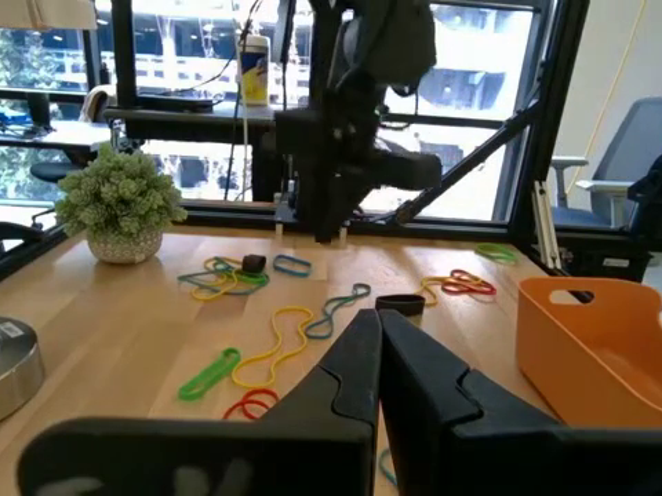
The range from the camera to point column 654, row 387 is 394 mm.
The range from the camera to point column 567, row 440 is 34 mm.
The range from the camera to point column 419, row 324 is 486 mm.
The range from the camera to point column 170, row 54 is 2047 mm.
